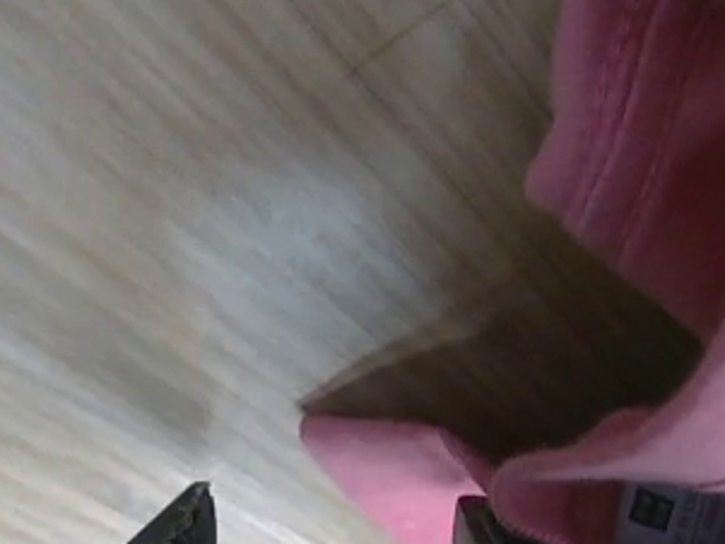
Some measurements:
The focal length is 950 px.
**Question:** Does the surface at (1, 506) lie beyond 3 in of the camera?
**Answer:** yes

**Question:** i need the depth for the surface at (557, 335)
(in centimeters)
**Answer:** 14.3 cm

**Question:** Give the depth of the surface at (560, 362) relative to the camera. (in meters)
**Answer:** 0.147 m

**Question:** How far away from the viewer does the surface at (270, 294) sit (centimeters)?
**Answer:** 13.1 cm

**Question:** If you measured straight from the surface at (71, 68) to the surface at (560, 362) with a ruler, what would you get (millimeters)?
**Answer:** 83 mm

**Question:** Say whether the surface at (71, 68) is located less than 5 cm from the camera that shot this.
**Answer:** no

